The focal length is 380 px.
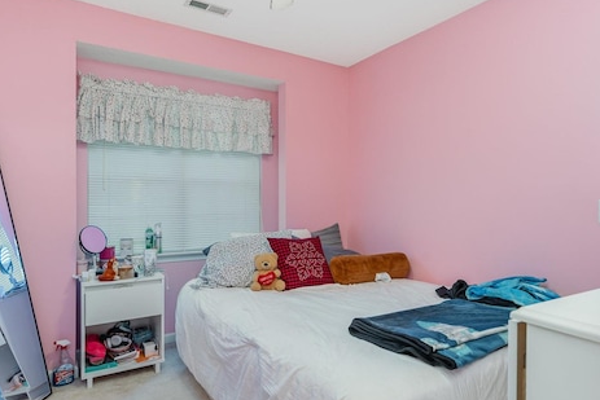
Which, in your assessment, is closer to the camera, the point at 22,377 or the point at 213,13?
the point at 22,377

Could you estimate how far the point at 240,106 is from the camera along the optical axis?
3.49 meters

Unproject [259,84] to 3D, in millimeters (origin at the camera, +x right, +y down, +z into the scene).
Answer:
(-367, -1068, 3531)

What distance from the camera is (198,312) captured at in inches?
92.3

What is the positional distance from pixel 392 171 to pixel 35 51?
2.72 m

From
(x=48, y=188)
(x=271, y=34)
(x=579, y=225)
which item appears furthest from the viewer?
(x=271, y=34)

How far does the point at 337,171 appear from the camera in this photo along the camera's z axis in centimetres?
374

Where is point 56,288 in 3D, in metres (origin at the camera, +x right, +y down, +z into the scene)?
(-1.64, 0.60, 2.57)

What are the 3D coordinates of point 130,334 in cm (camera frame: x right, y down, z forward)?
(-123, 98, 275)

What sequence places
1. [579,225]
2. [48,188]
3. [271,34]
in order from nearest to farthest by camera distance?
[579,225] < [48,188] < [271,34]

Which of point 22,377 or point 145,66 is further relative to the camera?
point 145,66

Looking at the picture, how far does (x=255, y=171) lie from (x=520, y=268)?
2.35 metres

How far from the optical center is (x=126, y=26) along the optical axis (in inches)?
110

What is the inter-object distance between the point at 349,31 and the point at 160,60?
4.91ft

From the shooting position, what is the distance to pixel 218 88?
3.46 metres

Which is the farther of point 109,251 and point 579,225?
point 109,251

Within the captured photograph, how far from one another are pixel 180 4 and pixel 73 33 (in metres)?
0.75

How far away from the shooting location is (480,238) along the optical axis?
8.34ft

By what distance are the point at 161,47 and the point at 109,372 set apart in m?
2.35

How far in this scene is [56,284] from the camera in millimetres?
2575

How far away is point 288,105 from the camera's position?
3.46 m

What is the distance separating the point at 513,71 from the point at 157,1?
7.87 ft

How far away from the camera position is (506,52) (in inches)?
94.0
